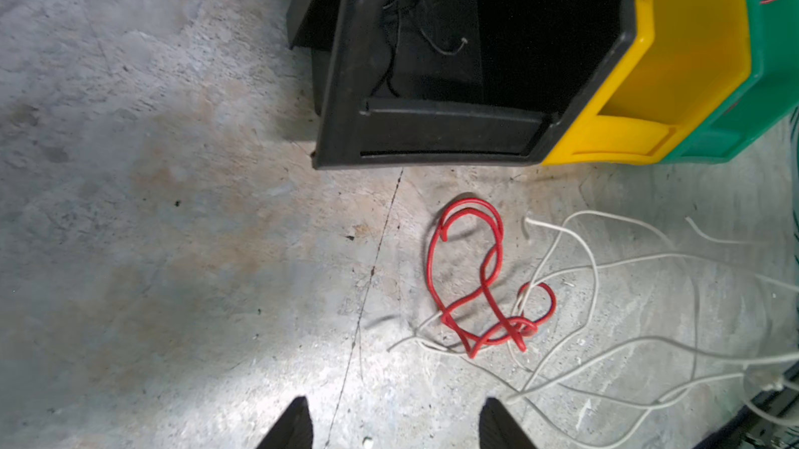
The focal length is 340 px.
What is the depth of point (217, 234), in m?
0.132
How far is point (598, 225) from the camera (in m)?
0.253
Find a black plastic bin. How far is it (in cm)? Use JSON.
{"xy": [533, 4], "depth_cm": 16.4}
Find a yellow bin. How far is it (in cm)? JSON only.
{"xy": [630, 126], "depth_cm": 19.4}
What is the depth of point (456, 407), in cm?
18.7
